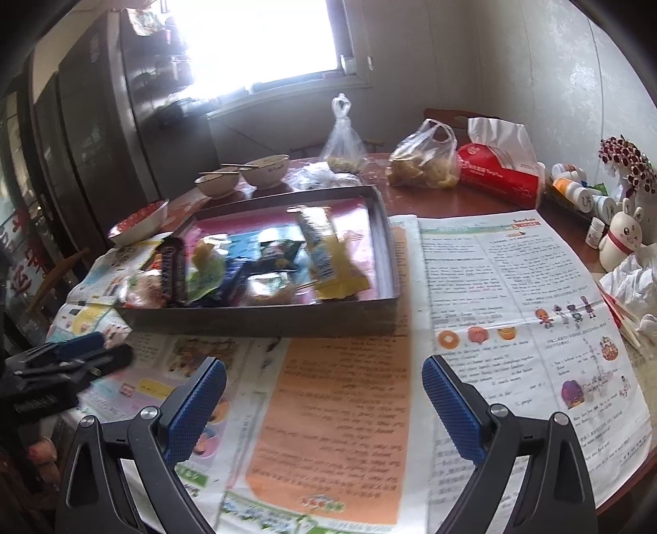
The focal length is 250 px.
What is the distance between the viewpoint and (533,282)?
0.671 ft

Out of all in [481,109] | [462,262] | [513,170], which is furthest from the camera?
[481,109]

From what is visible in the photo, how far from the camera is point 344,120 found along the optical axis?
452mm

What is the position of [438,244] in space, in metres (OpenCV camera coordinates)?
(0.133, -0.052, 0.276)

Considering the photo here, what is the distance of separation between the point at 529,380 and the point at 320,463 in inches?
6.44

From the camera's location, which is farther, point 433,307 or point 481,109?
point 481,109

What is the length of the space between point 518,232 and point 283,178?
18.50 inches

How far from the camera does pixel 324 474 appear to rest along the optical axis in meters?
0.122

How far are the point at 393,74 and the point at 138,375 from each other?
1.459 metres

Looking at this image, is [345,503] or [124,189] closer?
[345,503]

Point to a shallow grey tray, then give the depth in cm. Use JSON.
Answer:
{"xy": [263, 323], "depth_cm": 19.3}

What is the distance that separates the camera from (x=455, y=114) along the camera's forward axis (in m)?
0.852

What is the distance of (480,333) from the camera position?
17.9cm

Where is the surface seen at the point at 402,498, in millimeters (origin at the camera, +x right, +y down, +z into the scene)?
(44, 121, 103)

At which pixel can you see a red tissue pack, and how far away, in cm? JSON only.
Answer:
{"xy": [499, 177], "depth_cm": 33.5}

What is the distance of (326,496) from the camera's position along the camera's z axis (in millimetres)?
110

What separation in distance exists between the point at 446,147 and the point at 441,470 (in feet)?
1.550

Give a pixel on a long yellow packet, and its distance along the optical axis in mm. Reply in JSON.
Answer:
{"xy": [329, 255], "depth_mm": 178}

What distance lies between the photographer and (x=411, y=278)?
0.236 meters

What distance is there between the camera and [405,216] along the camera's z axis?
0.322 m
